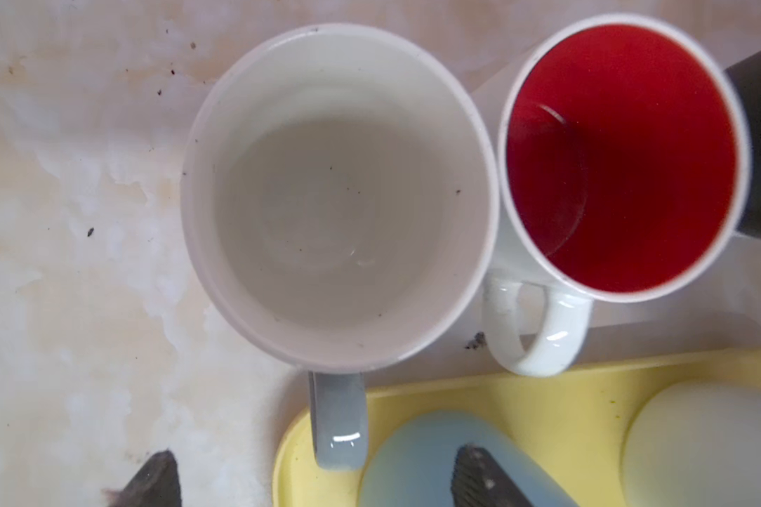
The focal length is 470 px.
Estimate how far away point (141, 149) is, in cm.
21.2
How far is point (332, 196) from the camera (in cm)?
22.0
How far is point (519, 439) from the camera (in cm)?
22.0
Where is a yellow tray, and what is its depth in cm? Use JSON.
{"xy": [567, 417], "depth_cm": 22.3}
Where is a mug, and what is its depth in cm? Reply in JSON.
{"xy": [323, 104], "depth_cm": 14.2}
